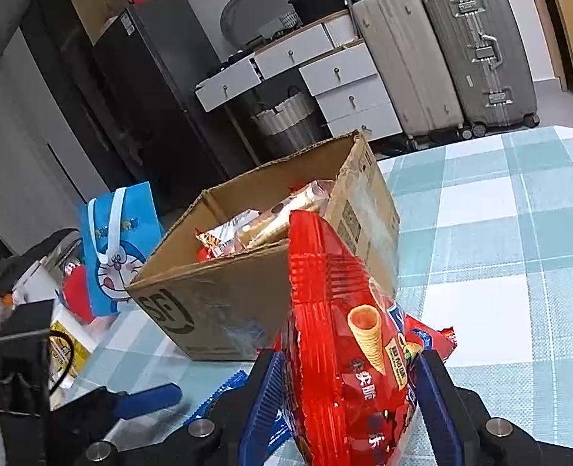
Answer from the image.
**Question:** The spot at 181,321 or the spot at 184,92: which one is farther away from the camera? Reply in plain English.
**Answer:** The spot at 184,92 is further away.

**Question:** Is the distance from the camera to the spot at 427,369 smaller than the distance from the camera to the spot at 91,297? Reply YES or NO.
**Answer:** YES

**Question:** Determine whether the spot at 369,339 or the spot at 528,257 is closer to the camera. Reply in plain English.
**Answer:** It looks like the spot at 369,339 is nearer.

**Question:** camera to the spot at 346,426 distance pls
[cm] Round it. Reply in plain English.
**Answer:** Depth: 9 cm.

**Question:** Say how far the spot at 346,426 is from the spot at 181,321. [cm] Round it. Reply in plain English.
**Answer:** Estimated: 26 cm.

